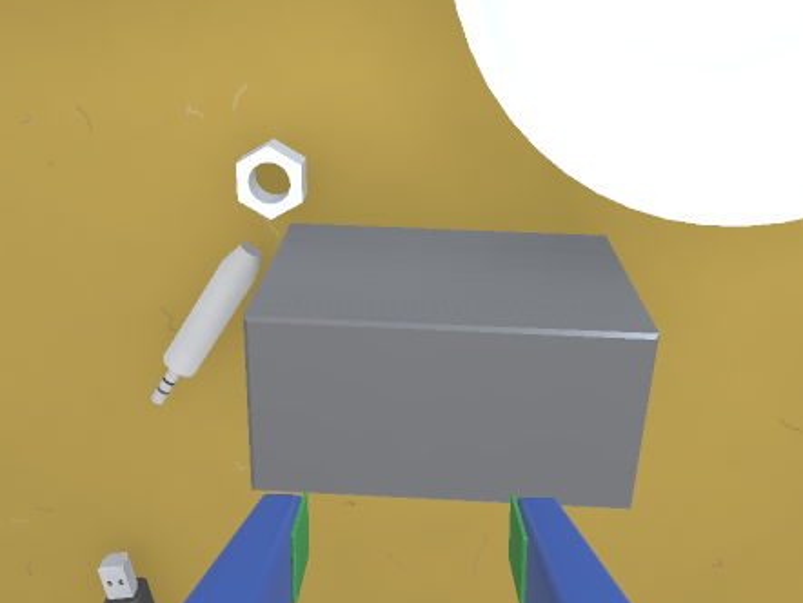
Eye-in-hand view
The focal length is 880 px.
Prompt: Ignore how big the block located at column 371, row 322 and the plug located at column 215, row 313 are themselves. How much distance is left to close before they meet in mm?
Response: 7

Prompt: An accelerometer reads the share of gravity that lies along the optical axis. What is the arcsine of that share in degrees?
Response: 67

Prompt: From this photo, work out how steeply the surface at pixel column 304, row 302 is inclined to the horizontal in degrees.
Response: 90

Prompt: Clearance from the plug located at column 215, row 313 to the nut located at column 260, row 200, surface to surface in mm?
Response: 11

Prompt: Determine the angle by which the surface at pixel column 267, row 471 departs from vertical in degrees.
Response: 90

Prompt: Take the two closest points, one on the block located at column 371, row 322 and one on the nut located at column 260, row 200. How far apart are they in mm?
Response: 5

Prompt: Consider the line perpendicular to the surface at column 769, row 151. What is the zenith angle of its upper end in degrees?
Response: 50

